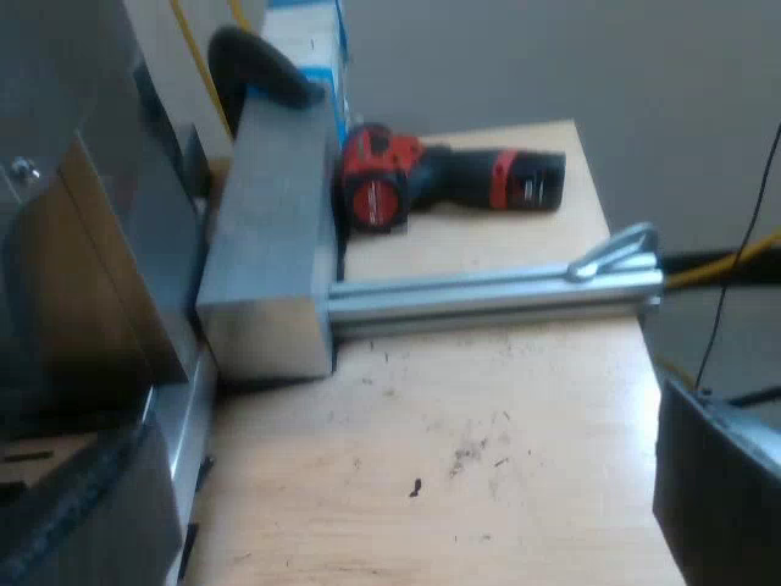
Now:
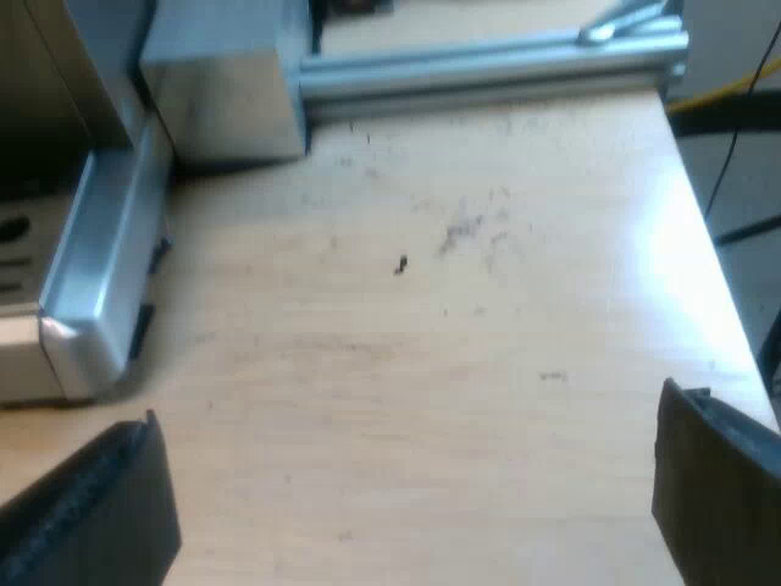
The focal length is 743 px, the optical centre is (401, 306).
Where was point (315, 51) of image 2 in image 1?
[340, 274]
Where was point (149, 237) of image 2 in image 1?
[198, 457]
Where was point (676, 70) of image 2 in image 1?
[653, 300]
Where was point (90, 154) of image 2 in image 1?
[151, 389]
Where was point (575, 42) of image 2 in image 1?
[564, 276]
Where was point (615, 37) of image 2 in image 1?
[599, 273]
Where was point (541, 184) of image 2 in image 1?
[538, 409]
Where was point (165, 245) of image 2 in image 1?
[208, 463]
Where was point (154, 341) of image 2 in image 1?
[197, 560]
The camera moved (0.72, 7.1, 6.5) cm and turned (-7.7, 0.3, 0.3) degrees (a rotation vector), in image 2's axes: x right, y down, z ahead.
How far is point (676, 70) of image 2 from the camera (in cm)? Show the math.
Match in image 1: (653, 300)
Lens distortion: small
Corrected for the turn = (653, 300) rotated by (7.7, -0.3, -0.3) degrees = (651, 198)
Disparity in y = 198 - 70 = 128 px
Pixels from centre = 198 - 306 = -108 px
Depth = (focal length * move down - pixels from centre * move ahead) / disparity = (743 * 7.1 - (-108) * 6.5) / 128 = (5275.3 - (-702)) / 128 = 5977.3 / 128 = 46.7 cm
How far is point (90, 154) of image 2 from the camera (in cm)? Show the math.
Match in image 1: (151, 389)
Lens distortion: small
Corrected for the turn = (151, 389) rotated by (7.7, -0.3, -0.3) degrees = (148, 290)
Disparity in y = 290 - 154 = 136 px
Pixels from centre = 290 - 306 = -16 px
Depth = (focal length * move down - pixels from centre * move ahead) / disparity = (743 * 7.1 - (-16) * 6.5) / 136 = (5275.3 - (-104)) / 136 = 5379.3 / 136 = 39.6 cm
